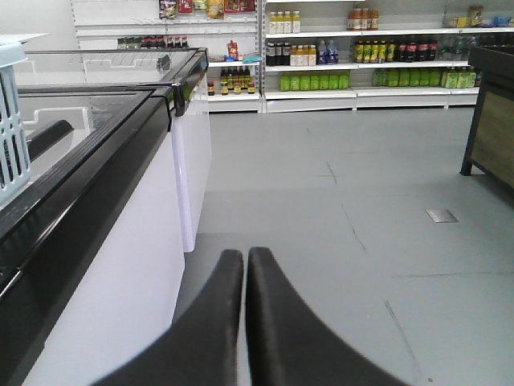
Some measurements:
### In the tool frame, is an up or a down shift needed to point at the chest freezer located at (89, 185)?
down

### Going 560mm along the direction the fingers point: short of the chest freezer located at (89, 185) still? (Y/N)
N

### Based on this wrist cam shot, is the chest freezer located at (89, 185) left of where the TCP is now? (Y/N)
Y

